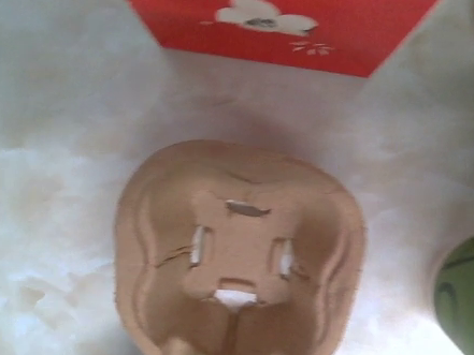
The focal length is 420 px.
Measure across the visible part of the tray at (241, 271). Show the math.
True size ≈ 9.8 cm
Opposite edges: (119, 315), (344, 331)
Size in the image = √((344 − 119)² + (331 − 315)²) = 226 px
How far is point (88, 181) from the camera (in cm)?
21.9
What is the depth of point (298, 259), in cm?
21.0
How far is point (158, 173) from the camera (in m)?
0.173
